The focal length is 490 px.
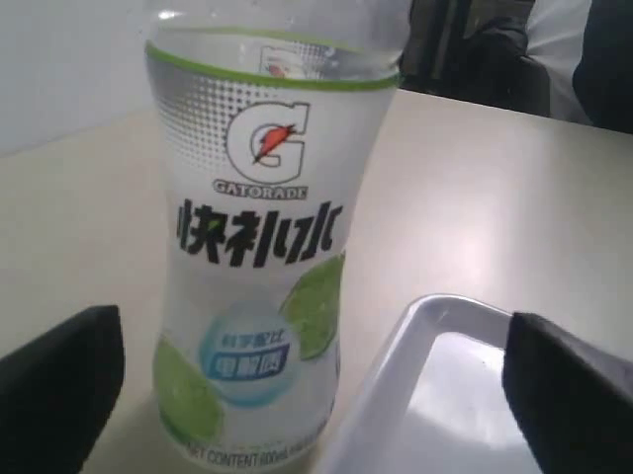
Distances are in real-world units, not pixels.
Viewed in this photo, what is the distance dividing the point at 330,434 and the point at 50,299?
151 mm

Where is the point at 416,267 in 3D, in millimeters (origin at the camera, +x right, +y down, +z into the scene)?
(67, 34, 319)

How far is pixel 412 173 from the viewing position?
0.464m

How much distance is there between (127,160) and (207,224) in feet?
1.035

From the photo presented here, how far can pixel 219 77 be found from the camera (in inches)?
4.17

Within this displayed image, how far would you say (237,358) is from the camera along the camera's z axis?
139mm

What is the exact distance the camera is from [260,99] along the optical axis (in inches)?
4.19

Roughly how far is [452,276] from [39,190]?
28.8 centimetres

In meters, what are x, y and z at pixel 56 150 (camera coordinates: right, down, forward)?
(-0.214, -0.054, 0.408)

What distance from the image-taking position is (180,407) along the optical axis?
0.155 m

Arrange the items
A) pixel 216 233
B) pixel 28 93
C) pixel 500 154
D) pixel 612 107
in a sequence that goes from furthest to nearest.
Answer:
pixel 612 107 → pixel 500 154 → pixel 28 93 → pixel 216 233

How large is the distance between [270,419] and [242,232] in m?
0.064

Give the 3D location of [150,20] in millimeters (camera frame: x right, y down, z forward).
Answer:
(-162, -193, 486)

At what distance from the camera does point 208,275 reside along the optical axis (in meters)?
0.132

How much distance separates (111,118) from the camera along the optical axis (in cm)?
48.6

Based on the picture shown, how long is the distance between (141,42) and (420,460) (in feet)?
1.485

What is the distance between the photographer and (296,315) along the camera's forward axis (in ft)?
0.446

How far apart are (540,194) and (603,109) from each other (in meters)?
0.340

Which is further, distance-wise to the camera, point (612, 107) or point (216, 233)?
point (612, 107)

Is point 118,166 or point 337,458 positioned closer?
point 337,458

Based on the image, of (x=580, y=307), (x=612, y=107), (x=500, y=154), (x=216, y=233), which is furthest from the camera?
(x=612, y=107)

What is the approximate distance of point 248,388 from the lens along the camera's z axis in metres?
0.143

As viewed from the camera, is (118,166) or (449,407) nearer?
(449,407)
